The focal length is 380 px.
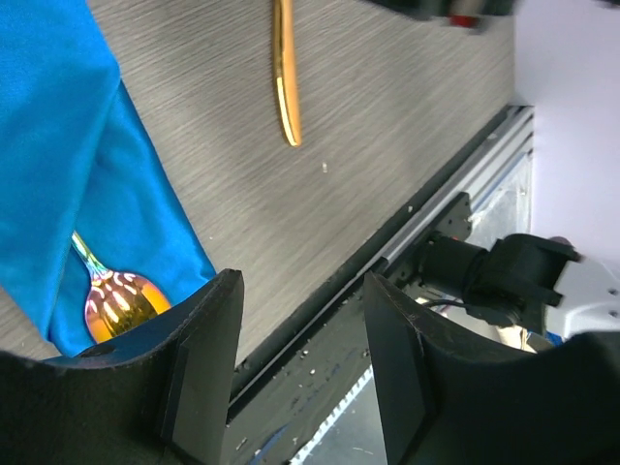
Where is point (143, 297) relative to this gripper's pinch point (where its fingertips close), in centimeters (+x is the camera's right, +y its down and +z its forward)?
(-9.0, 1.7, 6.3)

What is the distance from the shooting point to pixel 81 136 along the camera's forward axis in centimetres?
17.1

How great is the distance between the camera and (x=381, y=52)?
0.32 metres

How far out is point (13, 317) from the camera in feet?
0.63

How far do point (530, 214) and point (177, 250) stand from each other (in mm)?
657

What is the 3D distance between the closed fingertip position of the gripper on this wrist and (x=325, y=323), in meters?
0.23

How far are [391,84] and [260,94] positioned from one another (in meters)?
0.14

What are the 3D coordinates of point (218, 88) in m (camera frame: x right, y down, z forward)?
(-0.057, -0.090, 0.233)

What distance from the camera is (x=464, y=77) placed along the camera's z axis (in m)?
0.42

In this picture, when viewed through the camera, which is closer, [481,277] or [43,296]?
[43,296]

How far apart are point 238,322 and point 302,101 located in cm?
18.9

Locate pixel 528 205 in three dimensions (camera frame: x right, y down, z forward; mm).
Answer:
(380, -51, 660)

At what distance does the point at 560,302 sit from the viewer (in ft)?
1.04

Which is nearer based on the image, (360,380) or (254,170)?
(254,170)

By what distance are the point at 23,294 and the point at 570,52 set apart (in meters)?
0.63

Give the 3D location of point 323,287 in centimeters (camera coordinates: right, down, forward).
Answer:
(1.1, 5.0, 36.4)

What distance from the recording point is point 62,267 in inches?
7.14

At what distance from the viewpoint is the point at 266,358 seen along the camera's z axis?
1.136 feet

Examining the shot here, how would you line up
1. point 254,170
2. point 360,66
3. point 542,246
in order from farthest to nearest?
point 542,246 > point 360,66 > point 254,170

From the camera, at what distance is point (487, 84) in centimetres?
46.2

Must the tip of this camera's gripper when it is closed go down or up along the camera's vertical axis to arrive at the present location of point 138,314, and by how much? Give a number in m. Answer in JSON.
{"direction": "down", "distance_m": 0.025}

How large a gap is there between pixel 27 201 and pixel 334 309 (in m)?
0.27

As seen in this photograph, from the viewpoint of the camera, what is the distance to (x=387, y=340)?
0.11 m

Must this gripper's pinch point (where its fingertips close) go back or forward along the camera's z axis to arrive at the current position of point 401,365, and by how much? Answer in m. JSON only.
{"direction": "back", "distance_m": 0.056}

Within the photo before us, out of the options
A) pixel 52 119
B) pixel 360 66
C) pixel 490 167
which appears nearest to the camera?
pixel 52 119
